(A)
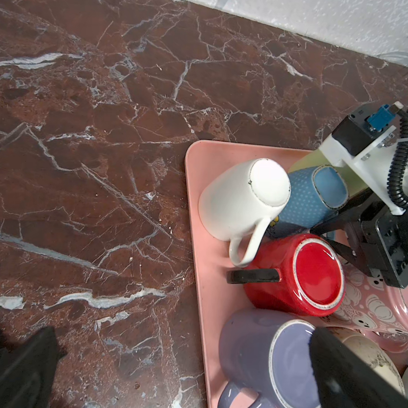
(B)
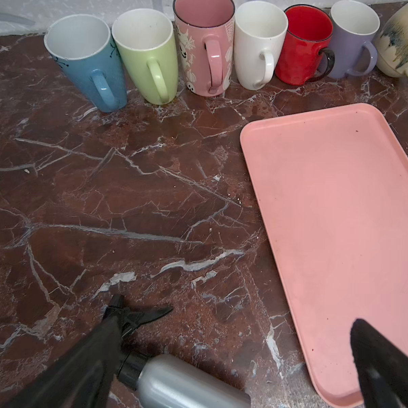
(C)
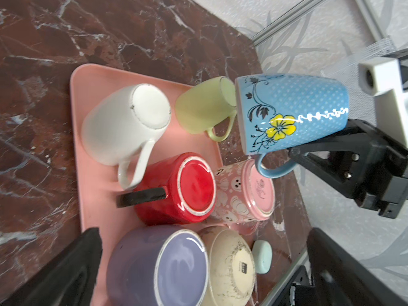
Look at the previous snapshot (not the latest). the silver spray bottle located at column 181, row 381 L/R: left
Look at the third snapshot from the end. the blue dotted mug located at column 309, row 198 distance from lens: 11.2 inches
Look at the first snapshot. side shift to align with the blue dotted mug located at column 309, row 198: right: 5.6 inches
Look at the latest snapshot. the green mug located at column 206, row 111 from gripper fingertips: 11.1 inches
